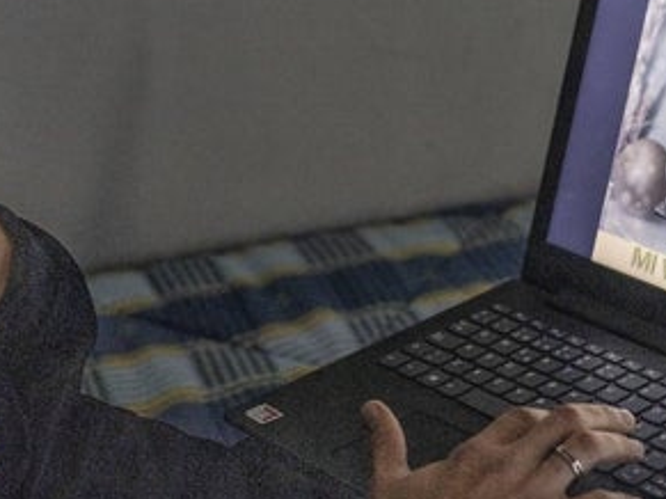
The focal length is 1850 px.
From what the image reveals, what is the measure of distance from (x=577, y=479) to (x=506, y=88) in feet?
2.29

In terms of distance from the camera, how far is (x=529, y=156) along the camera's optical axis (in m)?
1.82

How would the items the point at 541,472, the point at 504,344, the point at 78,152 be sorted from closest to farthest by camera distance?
the point at 541,472
the point at 504,344
the point at 78,152

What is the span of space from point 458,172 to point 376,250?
146 mm

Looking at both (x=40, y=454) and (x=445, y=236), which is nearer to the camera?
(x=40, y=454)

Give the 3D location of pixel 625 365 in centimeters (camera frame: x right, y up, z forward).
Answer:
(20, -8, 129)

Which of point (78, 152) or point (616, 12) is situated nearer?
point (616, 12)

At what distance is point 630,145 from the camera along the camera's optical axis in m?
1.33

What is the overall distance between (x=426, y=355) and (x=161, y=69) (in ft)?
1.35

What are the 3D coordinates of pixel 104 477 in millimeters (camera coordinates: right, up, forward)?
(-152, -151, 1238)

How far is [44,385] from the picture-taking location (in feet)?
4.08

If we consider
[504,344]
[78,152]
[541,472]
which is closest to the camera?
[541,472]

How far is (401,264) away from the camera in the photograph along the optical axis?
5.48ft

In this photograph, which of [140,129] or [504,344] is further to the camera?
[140,129]

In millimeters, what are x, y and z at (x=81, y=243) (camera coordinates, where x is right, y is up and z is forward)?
(-220, 5, 1612)

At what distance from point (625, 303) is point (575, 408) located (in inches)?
7.8

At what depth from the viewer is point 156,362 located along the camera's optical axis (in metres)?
1.48

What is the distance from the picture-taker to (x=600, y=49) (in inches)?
53.1

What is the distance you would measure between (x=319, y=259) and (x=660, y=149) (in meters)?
0.44

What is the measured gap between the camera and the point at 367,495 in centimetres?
116

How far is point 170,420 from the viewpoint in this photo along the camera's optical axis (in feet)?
4.61

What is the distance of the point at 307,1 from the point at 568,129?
0.35 metres

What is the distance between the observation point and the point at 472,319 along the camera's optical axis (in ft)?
4.45
